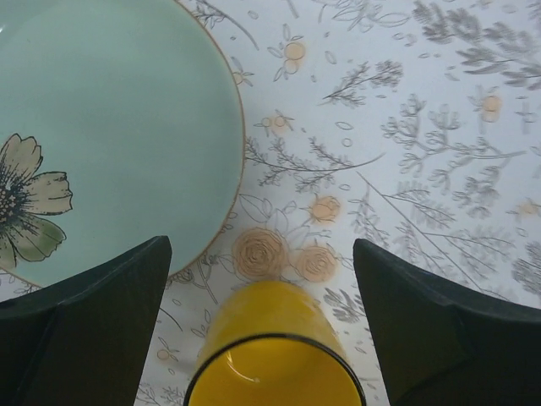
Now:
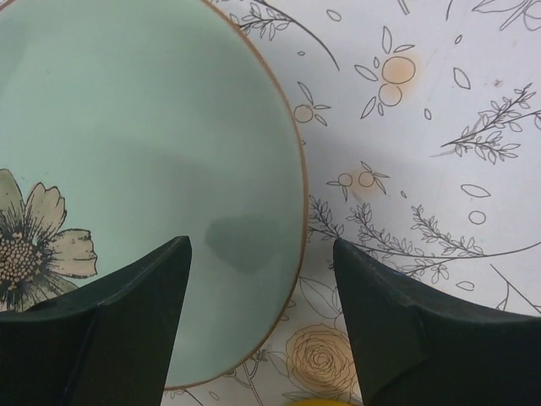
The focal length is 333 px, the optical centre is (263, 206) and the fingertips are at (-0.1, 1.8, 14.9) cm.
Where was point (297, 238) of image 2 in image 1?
[236, 164]
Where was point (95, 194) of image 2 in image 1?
[72, 141]
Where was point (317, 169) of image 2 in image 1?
[248, 116]
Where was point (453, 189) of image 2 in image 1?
[332, 125]
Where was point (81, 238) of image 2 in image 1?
[57, 180]
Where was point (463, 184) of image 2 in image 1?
[337, 122]
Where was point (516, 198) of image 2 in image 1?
[366, 129]
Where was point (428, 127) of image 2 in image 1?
[314, 87]
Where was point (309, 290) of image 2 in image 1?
[247, 203]
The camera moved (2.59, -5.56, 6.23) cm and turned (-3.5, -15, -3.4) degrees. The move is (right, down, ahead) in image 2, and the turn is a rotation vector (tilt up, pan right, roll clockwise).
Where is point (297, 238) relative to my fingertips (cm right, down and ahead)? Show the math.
In image 1: (236, 164)
Lens distortion: small
With the camera's turn undone = (236, 164) rotated by (3.5, 15, 3.4) degrees = (327, 143)
Parallax in y = 143 − 238 = -95 px
Pixels from centre = 143 − 206 = -63 px
Depth = (focal length × move down − pixels from centre × move ahead) / parallax = (333 × (-5.56) − (-63) × 6.23) / (-95) = (-1851.48 − (-392.49)) / (-95) = -1458.99 / (-95) = 15.4 cm
Right of the camera = (x − centre x) × depth / focal length = (297 − 263) × 15.4 / 333 = 1.6 cm
Down from the camera = (y − centre y) × depth / focal length = (238 − 206) × 15.4 / 333 = 1.5 cm
Offset = (right, down, depth) − fingertips = (1.6, 1.5, 15.4) − (-0.1, 1.8, 14.9) = (1.7, -0.3, 0.5) cm
Between the fingers? maybe
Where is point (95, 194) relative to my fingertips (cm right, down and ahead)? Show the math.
In image 1: (72, 141)
Lens distortion: small
With the camera's turn undone = (72, 141) rotated by (3.5, 15, 3.4) degrees = (177, 119)
Parallax in x = 177 − 95 = 82 px
Pixels from centre = 177 − 263 = -86 px
Depth = (focal length × move right − pixels from centre × move ahead) / parallax = (333 × 2.59 − (-86) × 6.23) / 82 = (862.47 − (-535.78)) / 82 = 1398.25 / 82 = 17.1 cm
Right of the camera = (x − centre x) × depth / focal length = (95 − 263) × 17.1 / 333 = -8.6 cm
Down from the camera = (y − centre y) × depth / focal length = (194 − 206) × 17.1 / 333 = -0.6 cm
Offset = (right, down, depth) − fingertips = (-8.6, -0.6, 17.1) − (-0.1, 1.8, 14.9) = (-8.5, -2.4, 2.2) cm
Between the fingers? no
